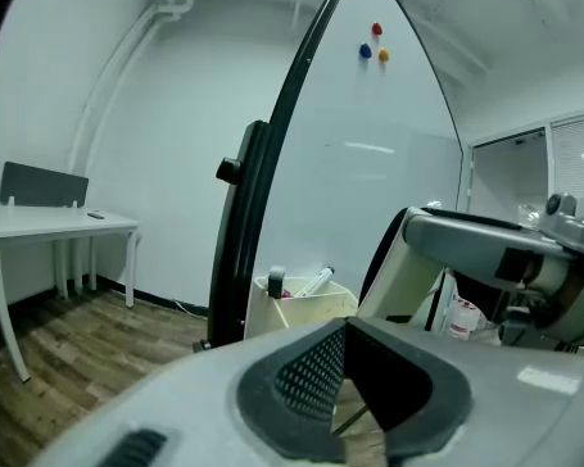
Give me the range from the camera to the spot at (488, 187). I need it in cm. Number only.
153.9
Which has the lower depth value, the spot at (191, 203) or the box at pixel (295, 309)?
box at pixel (295, 309)
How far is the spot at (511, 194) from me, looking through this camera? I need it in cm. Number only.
140.2
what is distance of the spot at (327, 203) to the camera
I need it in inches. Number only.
10.7
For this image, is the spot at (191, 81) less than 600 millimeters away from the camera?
nope
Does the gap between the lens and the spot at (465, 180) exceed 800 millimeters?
yep
